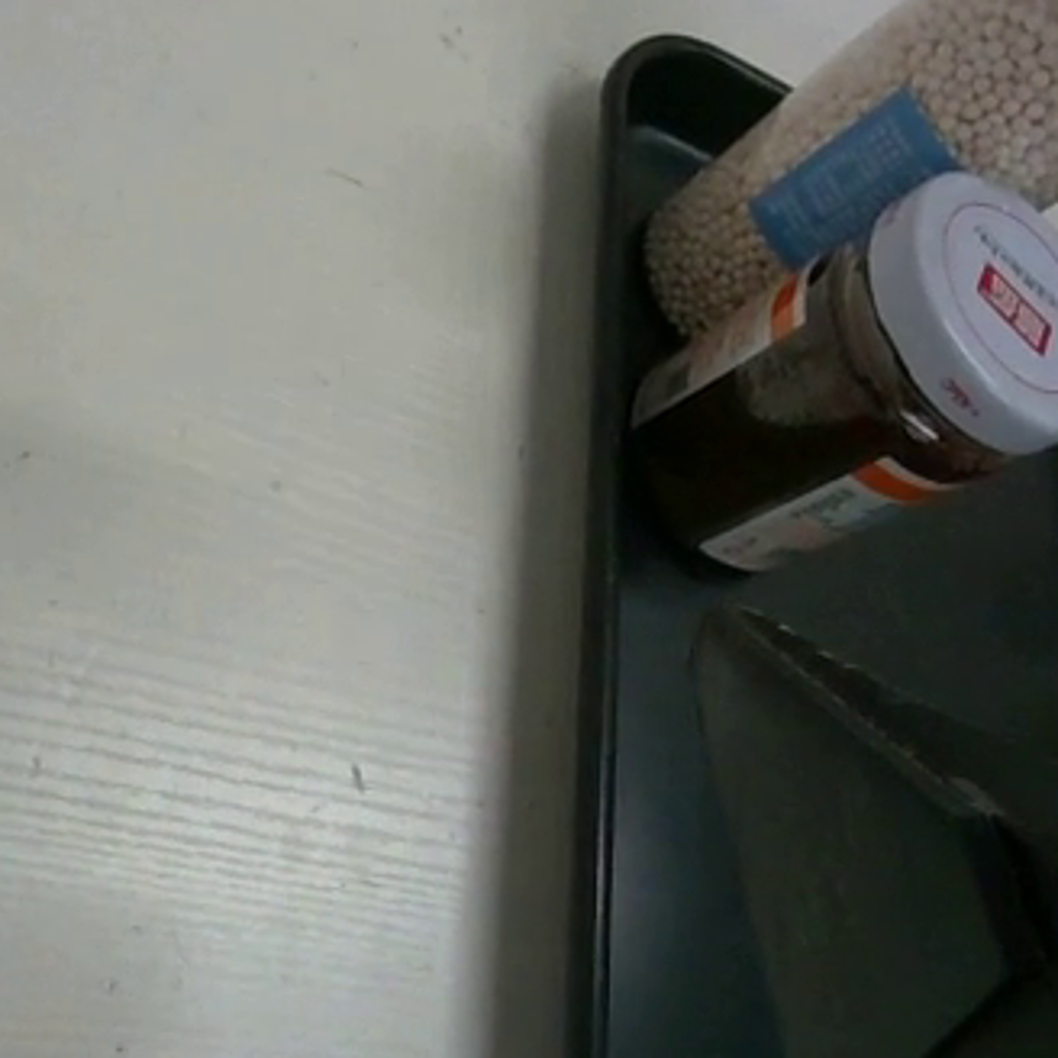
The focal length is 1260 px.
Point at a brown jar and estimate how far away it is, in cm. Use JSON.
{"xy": [933, 353], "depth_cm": 24.7}
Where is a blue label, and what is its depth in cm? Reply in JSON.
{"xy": [888, 149], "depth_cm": 28.2}
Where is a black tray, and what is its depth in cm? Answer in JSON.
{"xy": [1046, 601], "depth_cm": 38.6}
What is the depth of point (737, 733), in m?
0.133
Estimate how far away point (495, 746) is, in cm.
27.7
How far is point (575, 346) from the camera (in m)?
0.332
